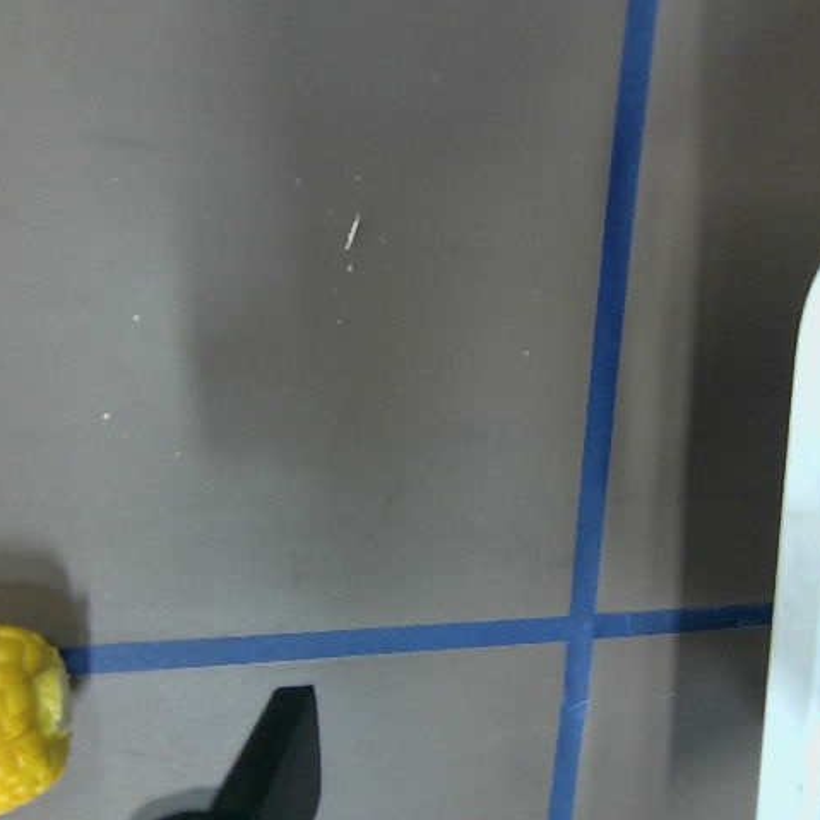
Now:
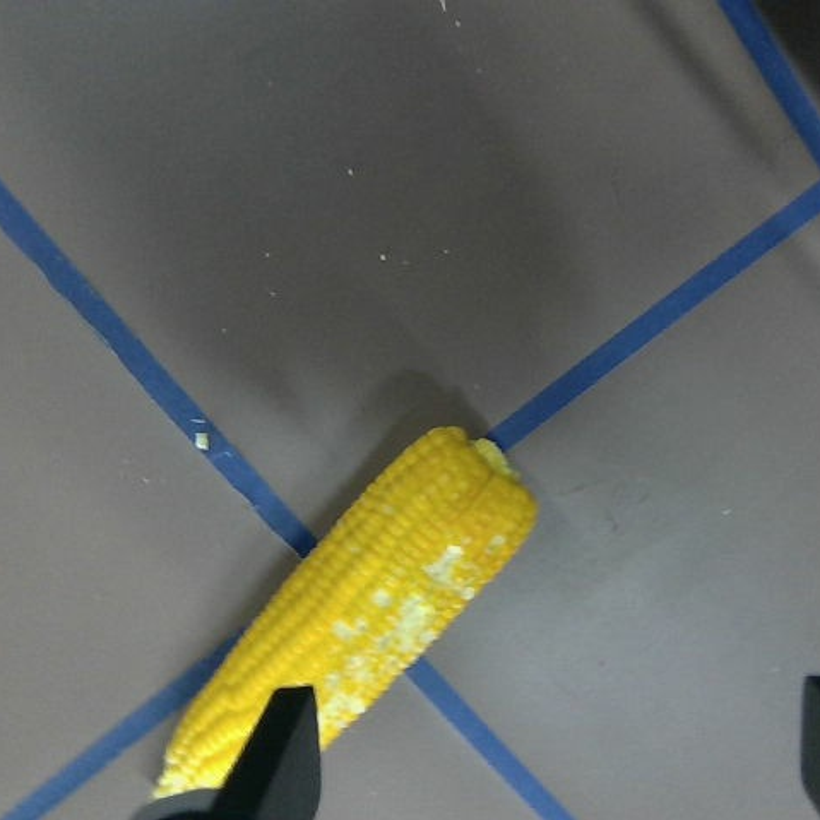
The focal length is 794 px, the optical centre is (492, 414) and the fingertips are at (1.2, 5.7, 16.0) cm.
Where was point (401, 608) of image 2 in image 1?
out of view
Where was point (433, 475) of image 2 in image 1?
out of view
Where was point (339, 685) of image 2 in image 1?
out of view
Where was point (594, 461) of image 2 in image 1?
[172, 738]
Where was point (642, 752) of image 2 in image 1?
out of view
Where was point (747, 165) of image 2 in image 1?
[513, 564]
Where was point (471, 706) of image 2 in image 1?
out of view
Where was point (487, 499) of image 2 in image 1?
out of view
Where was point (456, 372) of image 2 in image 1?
[98, 571]
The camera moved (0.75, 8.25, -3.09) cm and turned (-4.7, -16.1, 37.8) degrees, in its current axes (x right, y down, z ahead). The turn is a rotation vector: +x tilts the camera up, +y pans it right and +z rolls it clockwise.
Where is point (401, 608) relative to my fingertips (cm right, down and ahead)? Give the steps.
Match in image 1: out of view, so can't triangulate
Estimated depth ≈ 25.4 cm
Right of the camera = (x − centre x) × depth / focal length = (401 − 492) × 25.4 / 794 = -2.9 cm
Down from the camera = (y − centre y) × depth / focal length = (608 − 414) × 25.4 / 794 = 6.2 cm
From the fingertips = (right, down, depth) − fingertips = (-2.9, 6.2, 25.4) − (1.2, 5.7, 16.0) = (-4.1, 0.5, 9.4) cm
If I closed now, would that point be between the fingertips? no
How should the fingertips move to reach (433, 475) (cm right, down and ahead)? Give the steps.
Match in image 1: out of view, so can't triangulate
Estimated depth ≈ 25.4 cm
Right of the camera = (x − centre x) × depth / focal length = (433 − 492) × 25.4 / 794 = -1.9 cm
Down from the camera = (y − centre y) × depth / focal length = (475 − 414) × 25.4 / 794 = 2.0 cm
From the fingertips = (right, down, depth) − fingertips = (-1.9, 2.0, 25.4) − (1.2, 5.7, 16.0) = (-3.1, -3.7, 9.4) cm
If I closed now, would that point be between the fingertips? no
